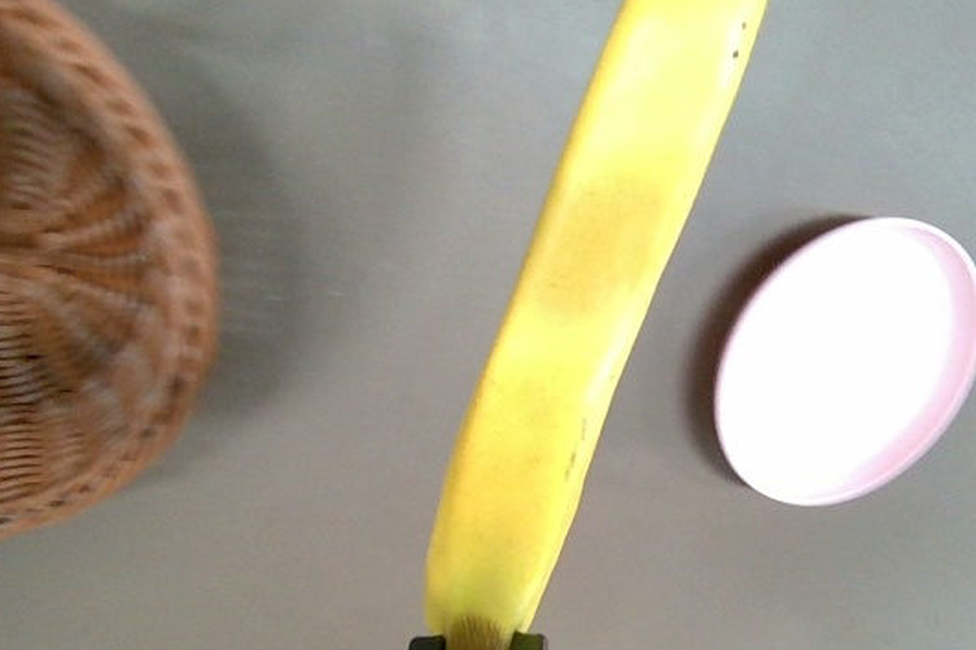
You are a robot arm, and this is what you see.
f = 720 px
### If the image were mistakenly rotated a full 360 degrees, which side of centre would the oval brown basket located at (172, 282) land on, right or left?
left

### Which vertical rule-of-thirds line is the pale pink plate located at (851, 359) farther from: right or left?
left

